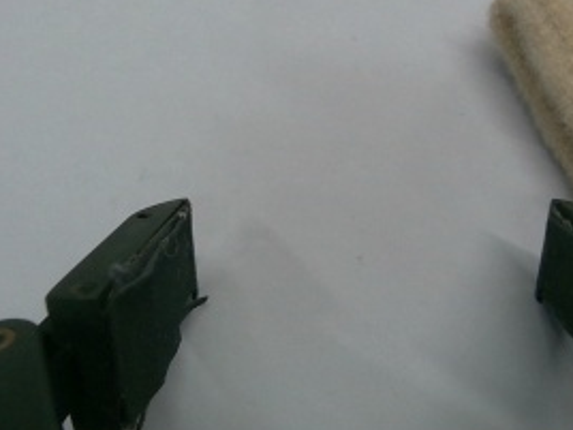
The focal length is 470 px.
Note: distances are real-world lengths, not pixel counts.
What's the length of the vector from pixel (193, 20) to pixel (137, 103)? 3.6cm
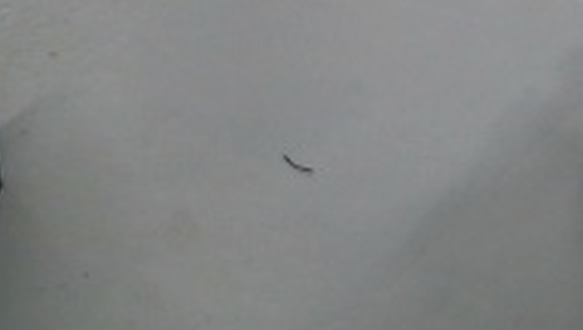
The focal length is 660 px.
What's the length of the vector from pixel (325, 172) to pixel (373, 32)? 2.6cm
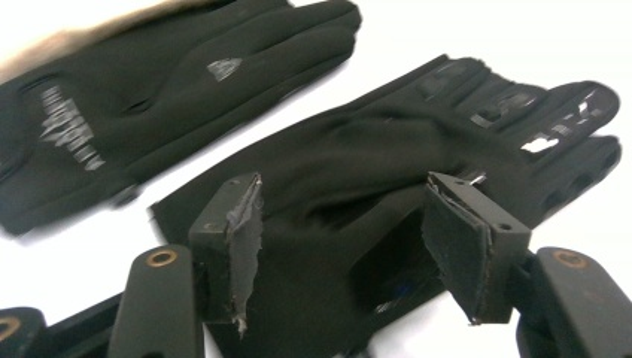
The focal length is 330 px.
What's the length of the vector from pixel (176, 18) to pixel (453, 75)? 15.9cm
